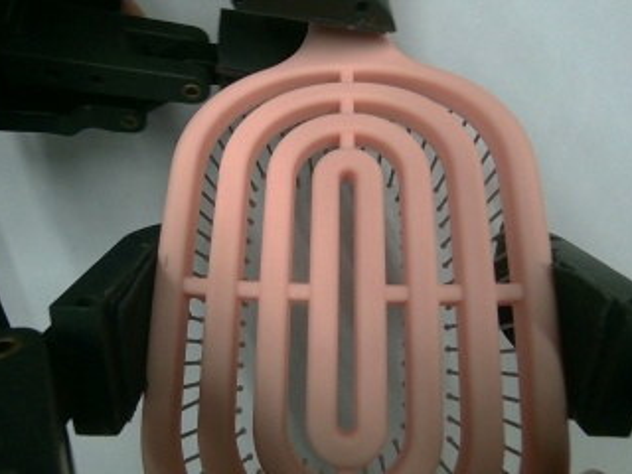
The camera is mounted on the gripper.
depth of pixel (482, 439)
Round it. 7 cm
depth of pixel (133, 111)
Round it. 12 cm
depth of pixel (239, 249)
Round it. 8 cm
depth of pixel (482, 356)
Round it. 7 cm
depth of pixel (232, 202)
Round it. 8 cm
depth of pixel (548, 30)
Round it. 15 cm
